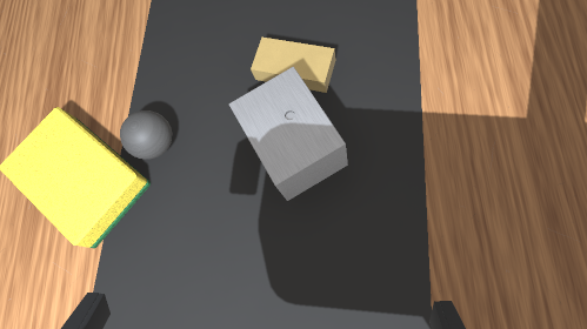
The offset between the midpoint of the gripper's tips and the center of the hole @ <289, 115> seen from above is 134 millimeters.
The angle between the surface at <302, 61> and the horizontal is 0 degrees.
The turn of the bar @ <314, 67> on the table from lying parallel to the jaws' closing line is 14 degrees.
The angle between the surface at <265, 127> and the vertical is 90 degrees.
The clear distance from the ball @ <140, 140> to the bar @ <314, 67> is 87 millimeters.
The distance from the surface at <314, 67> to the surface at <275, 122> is 78 millimeters.
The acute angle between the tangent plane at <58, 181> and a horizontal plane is 0 degrees.
